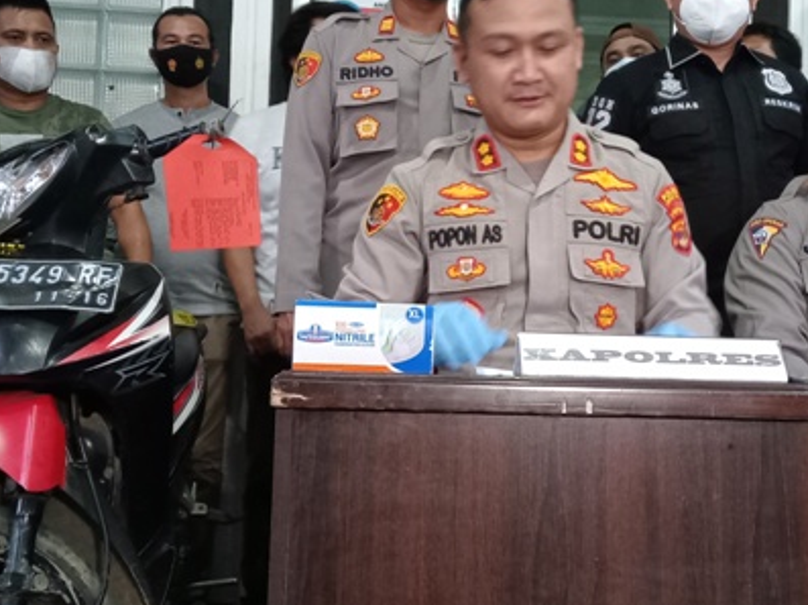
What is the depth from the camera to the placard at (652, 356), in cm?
150.0
